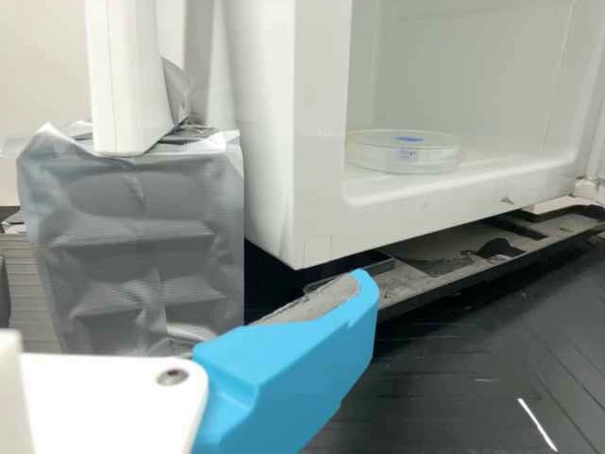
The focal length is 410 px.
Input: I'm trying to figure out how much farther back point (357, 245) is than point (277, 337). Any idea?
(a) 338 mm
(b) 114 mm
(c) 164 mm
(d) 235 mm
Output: c
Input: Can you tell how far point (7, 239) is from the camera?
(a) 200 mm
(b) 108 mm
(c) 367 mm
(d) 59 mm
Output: c
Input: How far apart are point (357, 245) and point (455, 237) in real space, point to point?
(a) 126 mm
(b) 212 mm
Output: a
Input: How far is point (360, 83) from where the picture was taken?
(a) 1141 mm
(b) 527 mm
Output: b
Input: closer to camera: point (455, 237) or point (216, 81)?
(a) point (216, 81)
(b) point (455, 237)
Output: a
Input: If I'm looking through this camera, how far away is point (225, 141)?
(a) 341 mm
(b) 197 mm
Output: b
